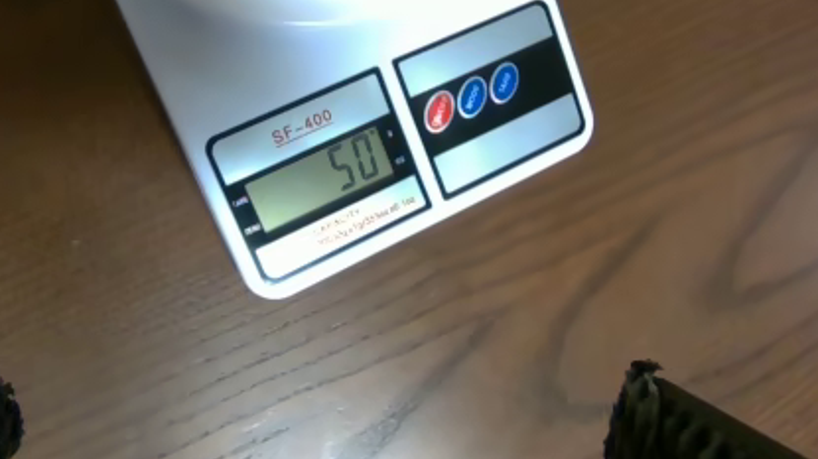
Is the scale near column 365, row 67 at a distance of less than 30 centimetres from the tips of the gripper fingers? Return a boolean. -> True
